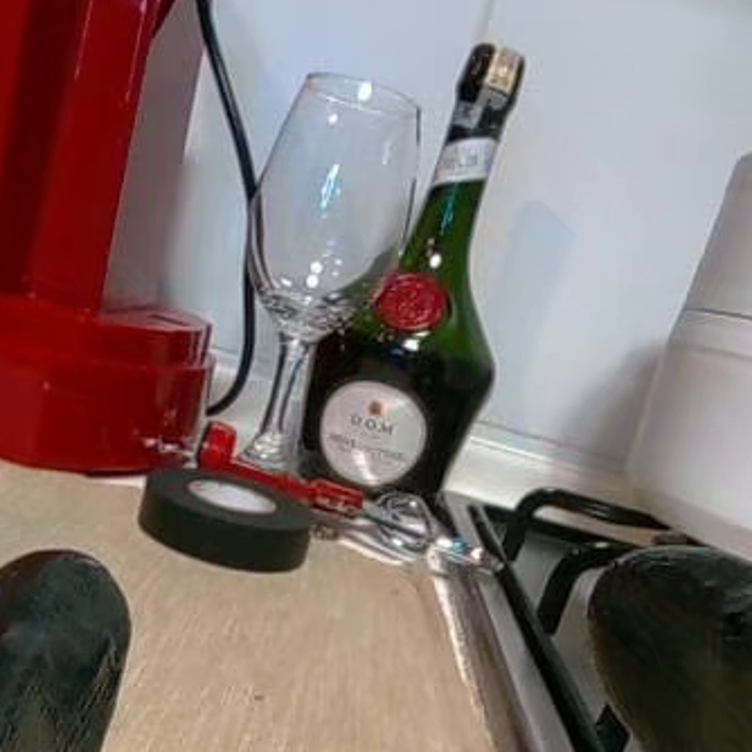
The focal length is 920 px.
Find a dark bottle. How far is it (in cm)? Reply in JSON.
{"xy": [397, 390], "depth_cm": 47.3}
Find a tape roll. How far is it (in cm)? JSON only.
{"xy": [217, 518], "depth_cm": 34.4}
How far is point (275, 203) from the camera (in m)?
0.453
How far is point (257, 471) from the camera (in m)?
0.429
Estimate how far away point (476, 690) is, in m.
0.294
